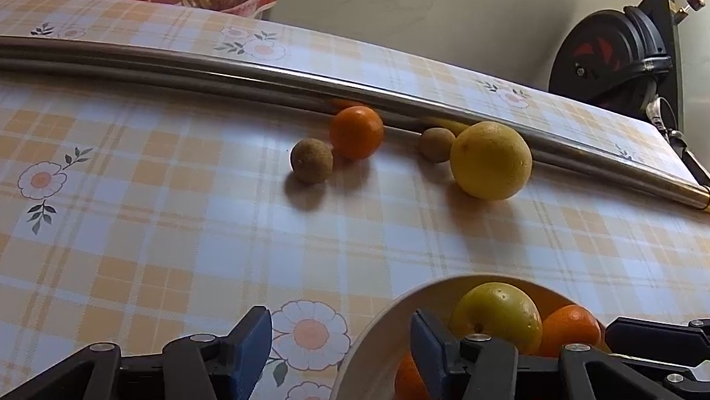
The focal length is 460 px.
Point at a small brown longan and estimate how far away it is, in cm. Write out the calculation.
Pixel: (311, 158)
Edge pixels: (311, 138), (311, 184)
Size in the image = 184 - 138 = 46 px
Actual size: about 2.8 cm
Distance = focal length * actual size / size in the image = 460 * 2.8 / 46 = 28.0 cm
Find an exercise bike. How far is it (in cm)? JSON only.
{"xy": [616, 62], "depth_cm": 106.3}
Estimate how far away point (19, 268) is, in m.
0.186
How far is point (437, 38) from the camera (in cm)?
141.1
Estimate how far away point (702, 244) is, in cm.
37.9
